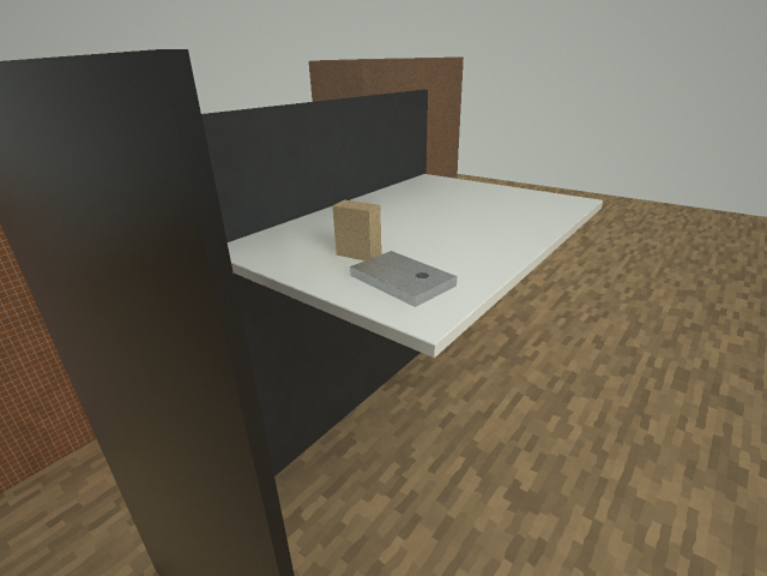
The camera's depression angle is 27°.
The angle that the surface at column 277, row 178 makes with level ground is 90°.
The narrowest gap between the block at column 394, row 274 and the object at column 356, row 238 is 2.3 cm.
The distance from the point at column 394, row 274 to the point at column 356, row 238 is 16.4 cm.
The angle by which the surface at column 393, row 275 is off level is 0°.
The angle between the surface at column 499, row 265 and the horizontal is 0°.
